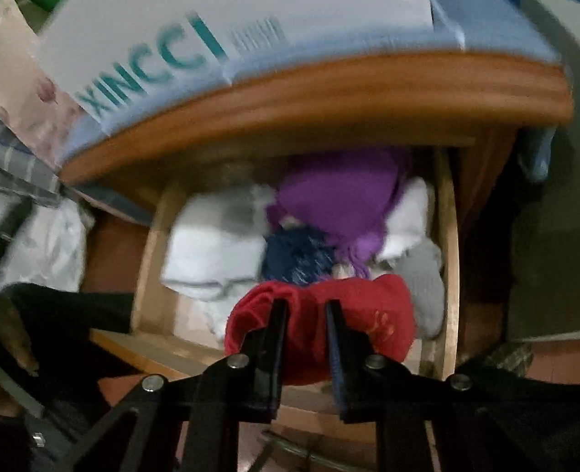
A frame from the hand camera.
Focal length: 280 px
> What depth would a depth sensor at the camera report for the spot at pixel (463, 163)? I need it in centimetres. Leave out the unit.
20.7
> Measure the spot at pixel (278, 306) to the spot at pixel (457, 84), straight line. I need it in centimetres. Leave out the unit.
13.0
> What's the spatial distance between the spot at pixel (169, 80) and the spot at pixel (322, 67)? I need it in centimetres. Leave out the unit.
12.0
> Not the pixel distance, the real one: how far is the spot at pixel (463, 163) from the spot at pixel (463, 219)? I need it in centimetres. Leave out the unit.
8.4
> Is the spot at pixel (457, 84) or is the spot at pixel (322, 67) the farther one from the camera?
spot at pixel (322, 67)
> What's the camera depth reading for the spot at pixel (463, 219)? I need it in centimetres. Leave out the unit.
26.7
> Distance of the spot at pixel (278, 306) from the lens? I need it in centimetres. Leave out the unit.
11.1
